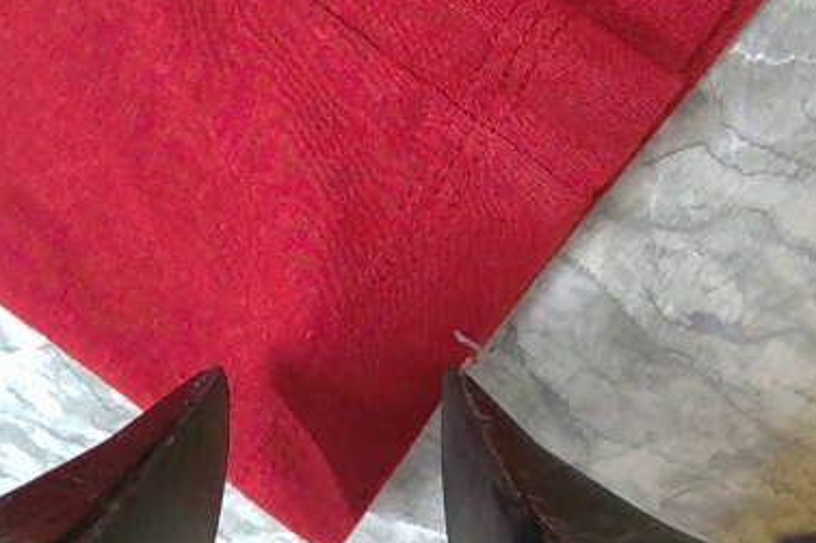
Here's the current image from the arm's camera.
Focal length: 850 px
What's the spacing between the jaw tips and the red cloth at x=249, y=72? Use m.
0.057m
